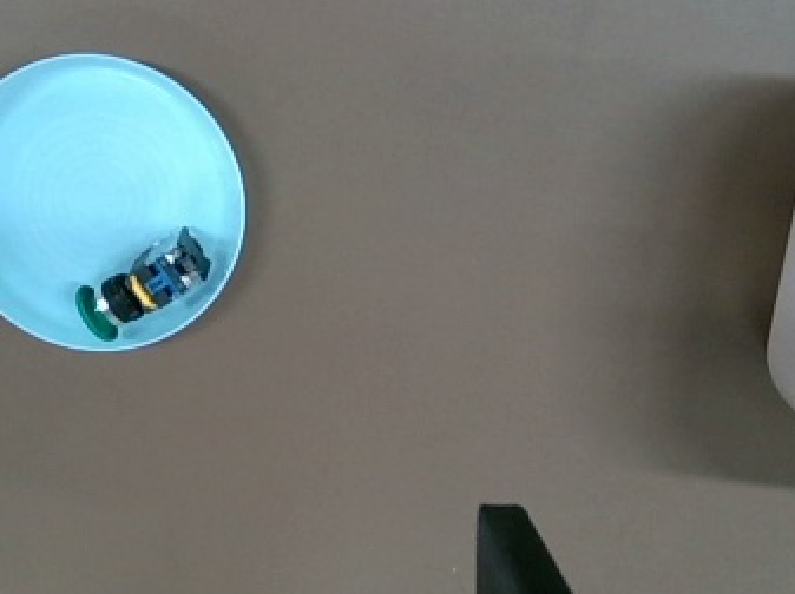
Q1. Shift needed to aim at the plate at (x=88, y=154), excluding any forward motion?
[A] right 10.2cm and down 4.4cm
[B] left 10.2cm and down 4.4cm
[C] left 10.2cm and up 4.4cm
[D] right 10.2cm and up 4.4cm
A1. [C]

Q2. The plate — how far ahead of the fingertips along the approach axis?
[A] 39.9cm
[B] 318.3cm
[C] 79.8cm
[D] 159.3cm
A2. [A]

